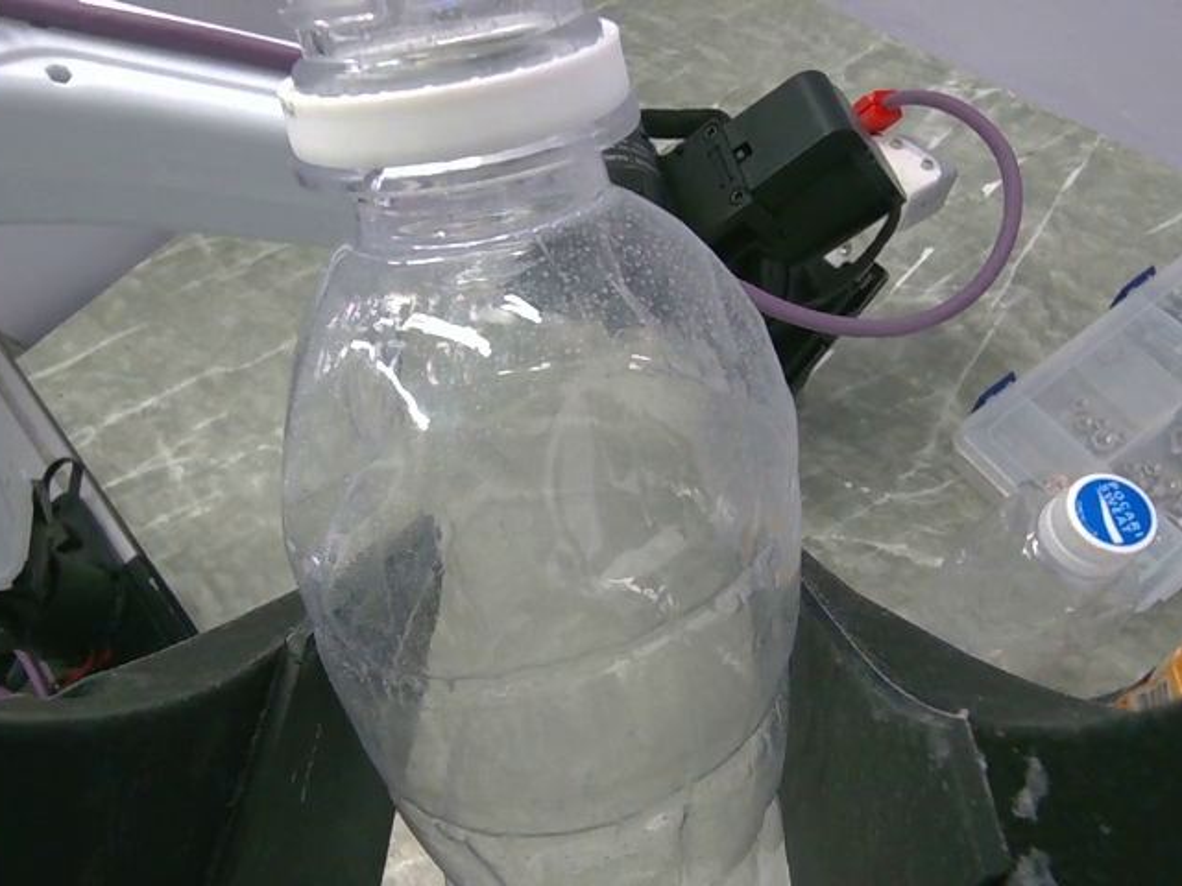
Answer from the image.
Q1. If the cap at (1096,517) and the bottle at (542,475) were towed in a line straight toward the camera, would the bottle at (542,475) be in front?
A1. yes

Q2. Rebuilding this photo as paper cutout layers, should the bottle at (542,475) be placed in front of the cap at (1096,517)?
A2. yes

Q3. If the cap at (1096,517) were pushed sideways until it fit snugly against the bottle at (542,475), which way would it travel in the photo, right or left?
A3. left

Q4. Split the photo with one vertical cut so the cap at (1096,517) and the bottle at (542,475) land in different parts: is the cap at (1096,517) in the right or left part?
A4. right

